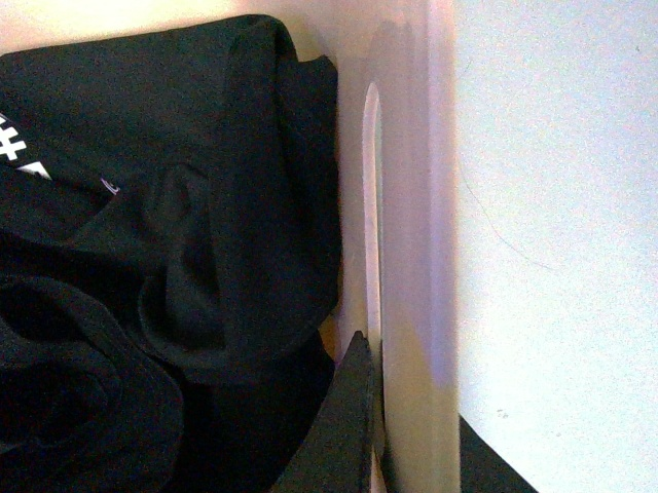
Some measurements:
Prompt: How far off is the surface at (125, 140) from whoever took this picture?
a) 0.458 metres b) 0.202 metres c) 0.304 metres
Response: b

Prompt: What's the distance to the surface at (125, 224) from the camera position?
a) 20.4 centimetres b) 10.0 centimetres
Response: a

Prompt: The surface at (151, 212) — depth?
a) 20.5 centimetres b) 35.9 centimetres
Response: a

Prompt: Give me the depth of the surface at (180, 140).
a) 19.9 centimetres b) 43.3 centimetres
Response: a

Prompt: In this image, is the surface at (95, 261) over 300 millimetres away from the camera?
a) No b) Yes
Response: a

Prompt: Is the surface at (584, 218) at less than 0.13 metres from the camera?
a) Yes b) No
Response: b

